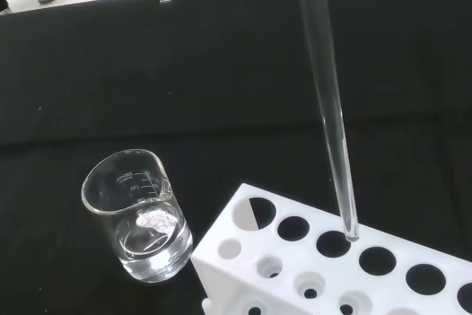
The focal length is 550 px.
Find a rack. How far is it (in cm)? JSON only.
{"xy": [324, 270], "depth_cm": 34.1}
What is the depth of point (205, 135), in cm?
59.7
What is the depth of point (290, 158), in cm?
54.0
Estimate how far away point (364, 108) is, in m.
0.57
